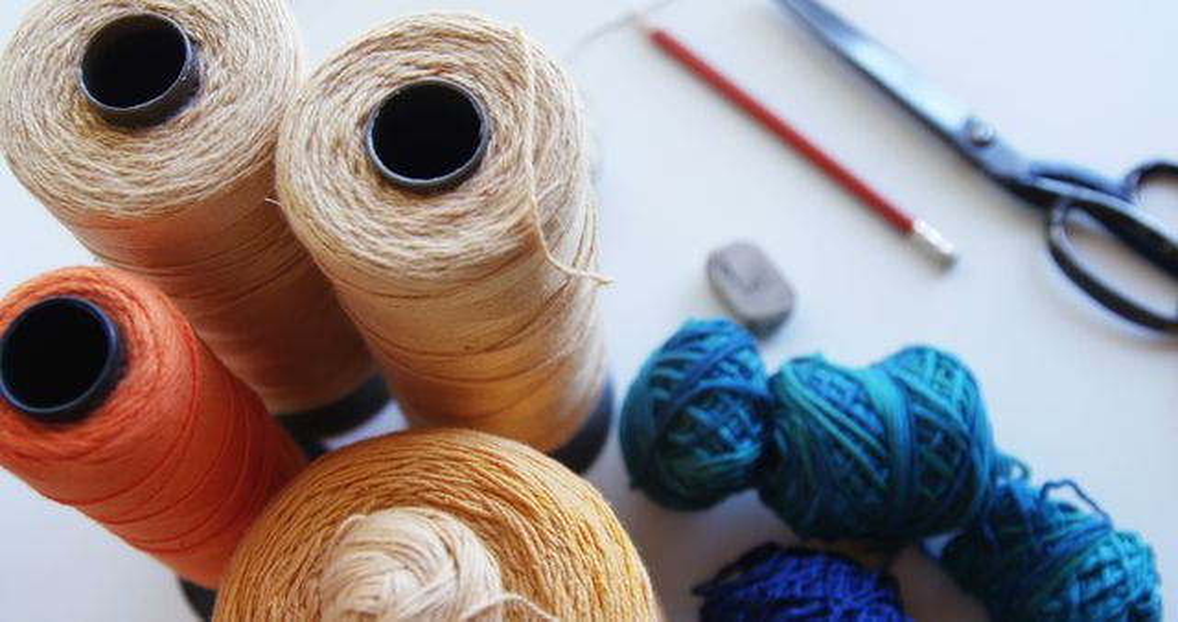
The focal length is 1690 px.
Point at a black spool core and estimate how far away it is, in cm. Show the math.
Pixel: (427, 135)
Endpoints: (369, 151), (486, 120)
Size in the image = √((486 − 369)² + (151 − 120)²) = 121 px
Actual size ≈ 3.8 cm
Distance from the camera = focal length × actual size / size in the image = 1690 × 3.8 / 121 = 53.1 cm
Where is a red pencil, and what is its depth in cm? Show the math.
Pixel: (807, 148)
Endpoints: (637, 19), (954, 258)
Size in the image = √((954 − 637)² + (258 − 19)²) = 397 px
Actual size ≈ 16.4 cm
Distance from the camera = focal length × actual size / size in the image = 1690 × 16.4 / 397 = 69.8 cm
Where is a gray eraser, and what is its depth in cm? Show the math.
Pixel: (751, 287)
Endpoints: (718, 249), (781, 324)
Size in the image = √((781 − 718)² + (324 − 249)²) = 98 px
Actual size ≈ 3.9 cm
Distance from the camera = focal length × actual size / size in the image = 1690 × 3.9 / 98 = 67.3 cm
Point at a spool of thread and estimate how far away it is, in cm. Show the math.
Pixel: (459, 225)
Endpoints: (381, 30), (573, 464)
Size in the image = √((573 − 381)² + (464 − 30)²) = 475 px
Actual size ≈ 14.4 cm
Distance from the camera = focal length × actual size / size in the image = 1690 × 14.4 / 475 = 51.2 cm
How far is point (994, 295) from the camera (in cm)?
68.3
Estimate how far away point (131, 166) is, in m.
0.516
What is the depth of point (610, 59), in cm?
73.9
